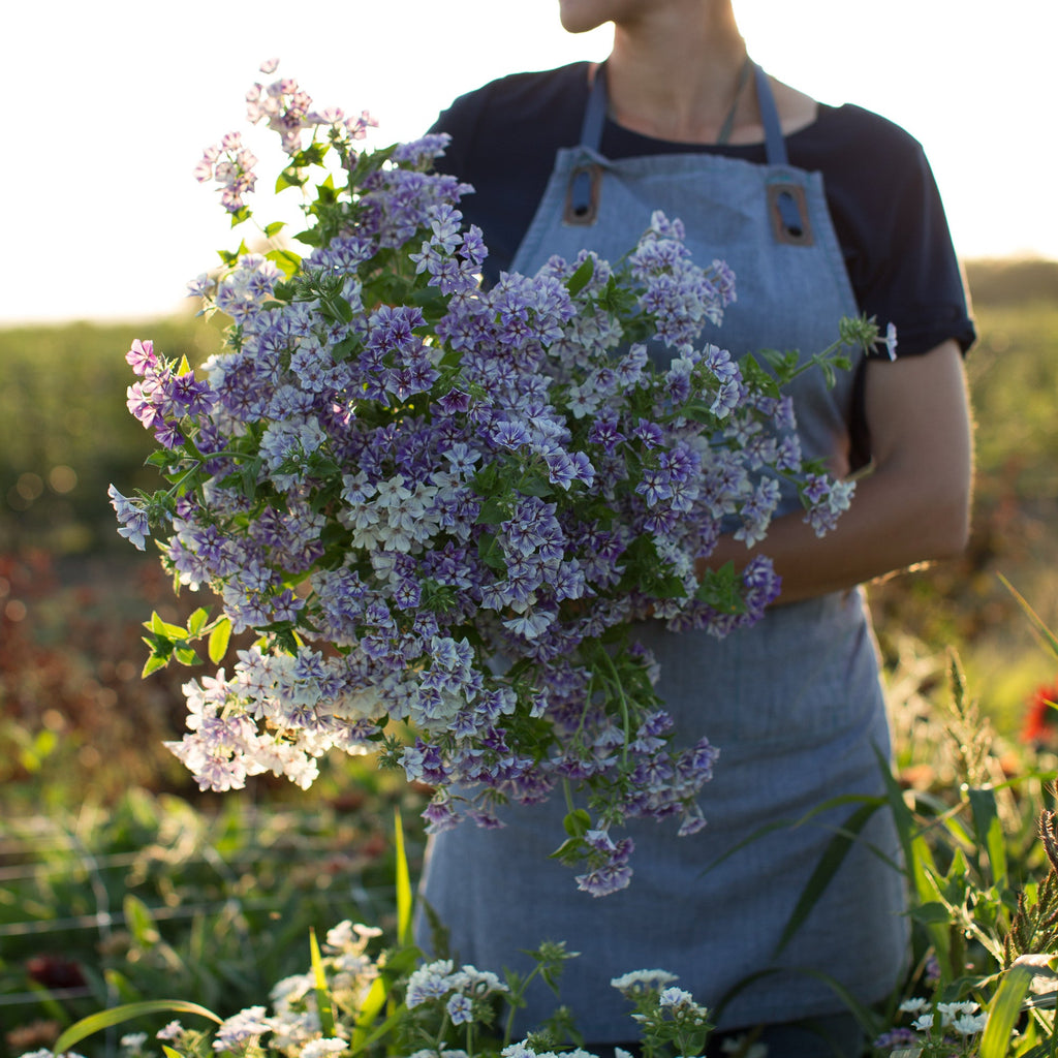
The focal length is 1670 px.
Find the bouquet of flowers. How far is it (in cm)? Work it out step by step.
Pixel: (454, 495)
Edges: (225, 139), (682, 832)
Size in pixels = sqrt((682 - 225)**2 + (832 - 139)**2) = 830 px
True size ~ 52.2 cm
Distance from the camera = focal length * true size / size in pixels = 1670 * 52.2 / 830 = 105.0 cm
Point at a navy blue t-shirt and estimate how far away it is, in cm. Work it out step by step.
Pixel: (830, 147)
Edges: (436, 122), (953, 249)
Size in pixels = sqrt((953 - 436)**2 + (249 - 122)**2) = 532 px
True size ~ 43.9 cm
Distance from the camera = focal length * true size / size in pixels = 1670 * 43.9 / 532 = 137.8 cm
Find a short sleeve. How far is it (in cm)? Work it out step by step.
Pixel: (896, 235)
Edges: (853, 107), (934, 347)
Size in pixels = sqrt((934 - 853)**2 + (347 - 107)**2) = 253 px
True size ~ 20.5 cm
Distance from the camera = focal length * true size / size in pixels = 1670 * 20.5 / 253 = 135.3 cm
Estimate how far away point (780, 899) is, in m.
1.364
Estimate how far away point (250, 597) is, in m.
1.039
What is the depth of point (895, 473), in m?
1.324
